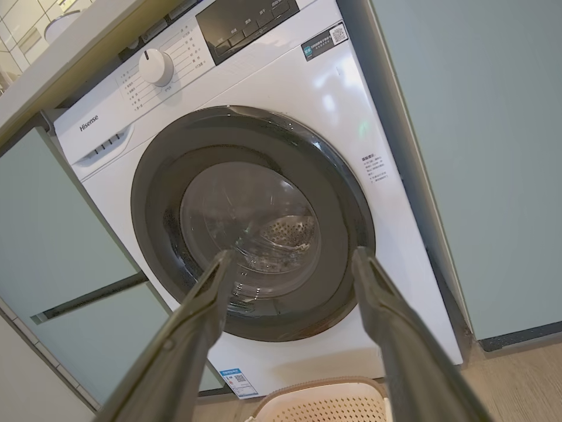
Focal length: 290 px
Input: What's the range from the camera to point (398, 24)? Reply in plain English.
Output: The depth is 0.387 meters.
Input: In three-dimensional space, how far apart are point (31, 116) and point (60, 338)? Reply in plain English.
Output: The distance is about 0.647 meters.
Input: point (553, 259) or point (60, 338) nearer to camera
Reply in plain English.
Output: Point (553, 259) is the nearer one.
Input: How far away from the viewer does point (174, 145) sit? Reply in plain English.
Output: Depth: 0.489 meters.
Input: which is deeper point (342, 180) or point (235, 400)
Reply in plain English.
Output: It's point (235, 400).
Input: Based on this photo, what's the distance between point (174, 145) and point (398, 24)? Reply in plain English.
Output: ~0.389 meters
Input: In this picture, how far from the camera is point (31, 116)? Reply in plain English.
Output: Its depth is about 0.605 meters.
